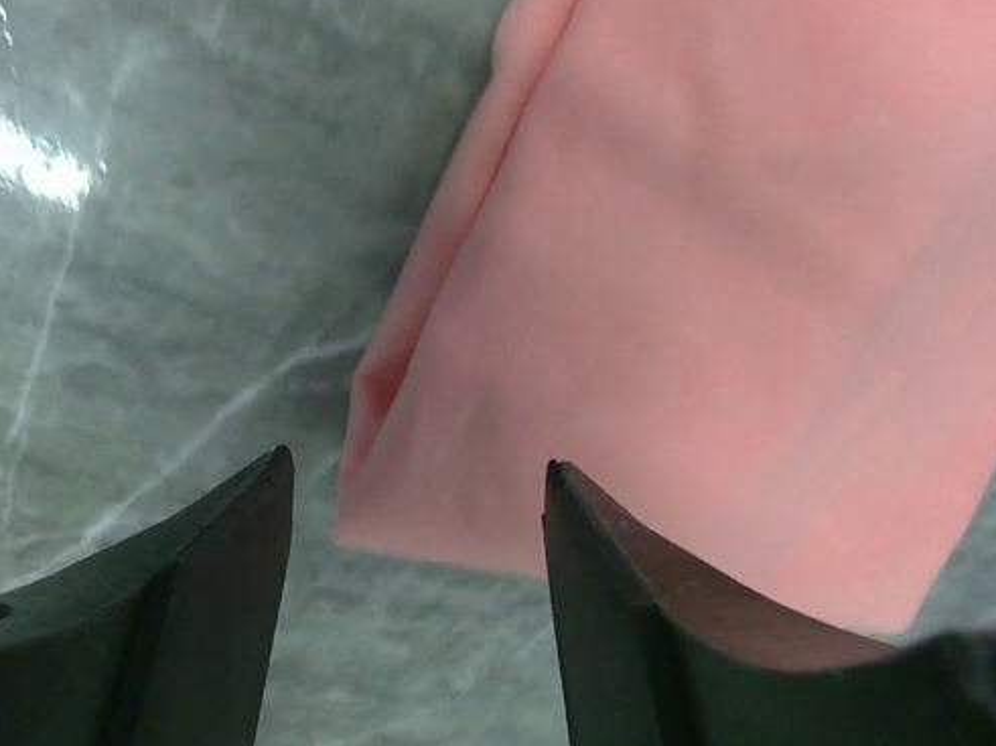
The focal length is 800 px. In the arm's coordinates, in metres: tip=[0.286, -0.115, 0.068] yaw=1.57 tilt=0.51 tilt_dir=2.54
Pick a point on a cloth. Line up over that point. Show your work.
Cloth: pixel (757, 258)
Going straight down, the gripper lands at: (372, 378)
Gap right in the image ≈ 0.093 m
Gap up in the image ≈ 0.024 m
Image right, in the arm's axes = (cos(yaw), sin(yaw)) = (cos(1.57), sin(1.57)) = (0.001, 1.000)
Image up, in the arm's axes = (-sin(yaw), cos(yaw)) = (-1.000, 0.001)
Move = gap right · image right + gap up · image up = 0.093 · (0.001, 1.000) + 0.024 · (-1.000, 0.001) = (-0.024, 0.093) m
Target = tip + move = (0.286, -0.115) + (-0.024, 0.093) = (0.262, -0.022) m
Length of the move = √((-0.024)² + 0.093²) = 0.096 m
Already lined up (within 0.02 m)? 0.096 ≥ 0.02, so no
